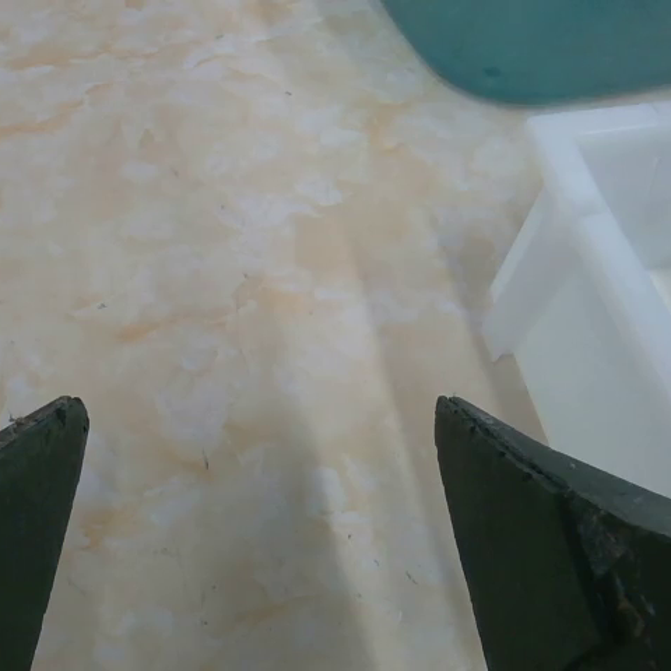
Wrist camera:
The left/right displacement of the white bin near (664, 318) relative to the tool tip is 0.094 m to the right.
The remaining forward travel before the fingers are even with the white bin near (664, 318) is 0.010 m.
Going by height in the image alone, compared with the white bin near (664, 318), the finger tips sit lower.
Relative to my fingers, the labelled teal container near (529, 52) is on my right.
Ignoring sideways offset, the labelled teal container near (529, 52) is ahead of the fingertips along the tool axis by 0.171 m.
